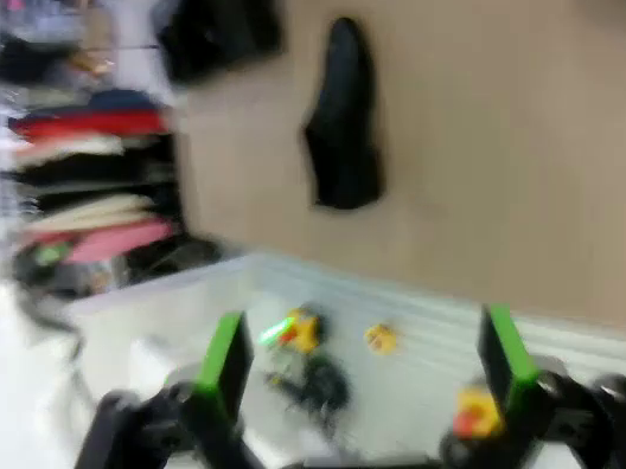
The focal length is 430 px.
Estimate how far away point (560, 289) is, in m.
0.437
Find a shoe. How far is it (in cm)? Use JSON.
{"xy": [343, 113], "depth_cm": 54.5}
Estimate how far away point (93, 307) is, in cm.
169.7
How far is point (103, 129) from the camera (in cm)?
163.2
